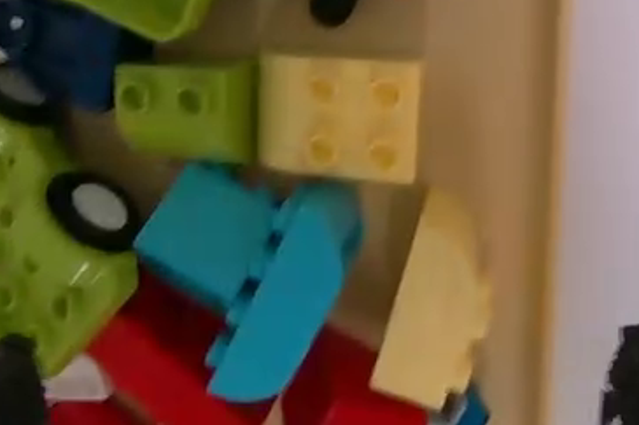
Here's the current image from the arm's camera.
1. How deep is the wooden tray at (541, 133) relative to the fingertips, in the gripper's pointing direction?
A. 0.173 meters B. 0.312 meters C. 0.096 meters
C
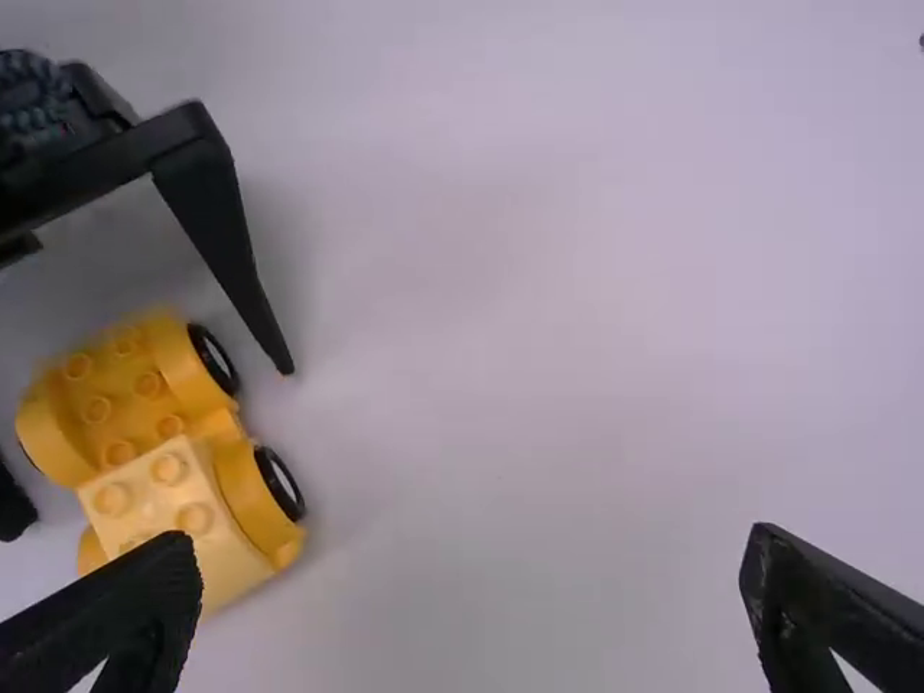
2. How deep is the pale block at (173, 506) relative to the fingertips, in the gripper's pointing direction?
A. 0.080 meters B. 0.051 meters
B
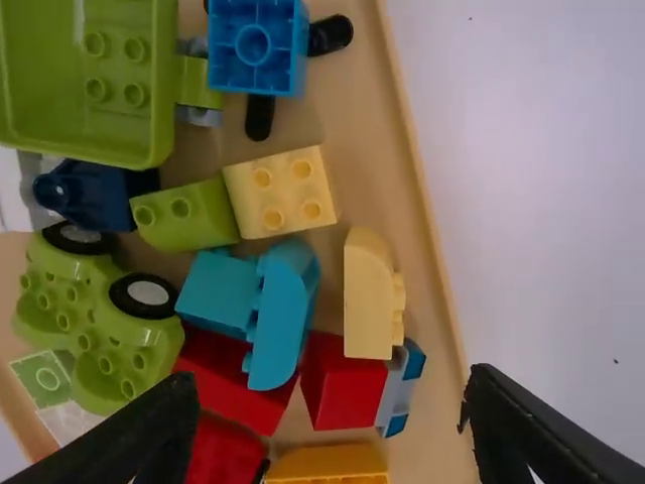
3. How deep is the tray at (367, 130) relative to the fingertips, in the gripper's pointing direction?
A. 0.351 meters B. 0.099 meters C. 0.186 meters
B
